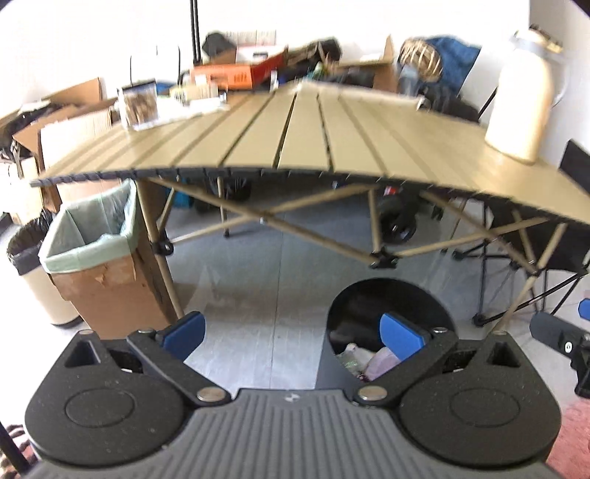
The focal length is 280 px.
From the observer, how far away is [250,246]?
3.085ft

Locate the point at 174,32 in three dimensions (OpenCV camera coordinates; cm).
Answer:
(-57.7, -103.1, 93.9)

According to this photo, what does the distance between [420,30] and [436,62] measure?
22.9 centimetres

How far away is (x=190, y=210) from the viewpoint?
1.107 m

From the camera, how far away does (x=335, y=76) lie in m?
0.695

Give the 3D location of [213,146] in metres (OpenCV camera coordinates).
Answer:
(-0.104, -0.130, 0.332)

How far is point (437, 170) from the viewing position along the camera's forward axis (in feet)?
0.990

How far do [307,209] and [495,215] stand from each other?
2.378 feet

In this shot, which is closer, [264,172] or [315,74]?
[264,172]

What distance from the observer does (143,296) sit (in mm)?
530

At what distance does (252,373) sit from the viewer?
0.592 meters

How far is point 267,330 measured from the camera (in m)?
0.689

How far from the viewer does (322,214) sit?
1.102 meters

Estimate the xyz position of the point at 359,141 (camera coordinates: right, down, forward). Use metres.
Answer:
(0.092, -0.147, 0.360)

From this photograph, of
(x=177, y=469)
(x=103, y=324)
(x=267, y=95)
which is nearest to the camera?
(x=177, y=469)

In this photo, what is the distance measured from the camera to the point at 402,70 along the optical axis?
787 mm

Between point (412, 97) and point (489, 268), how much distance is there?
709 mm

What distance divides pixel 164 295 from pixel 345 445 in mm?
701

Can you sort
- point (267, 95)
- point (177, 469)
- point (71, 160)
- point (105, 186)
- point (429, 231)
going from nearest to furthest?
point (177, 469) < point (71, 160) < point (267, 95) < point (105, 186) < point (429, 231)

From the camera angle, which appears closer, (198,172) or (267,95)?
(198,172)

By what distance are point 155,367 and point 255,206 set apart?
1.090 metres

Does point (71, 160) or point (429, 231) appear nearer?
point (71, 160)

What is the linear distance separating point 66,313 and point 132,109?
2.010 ft
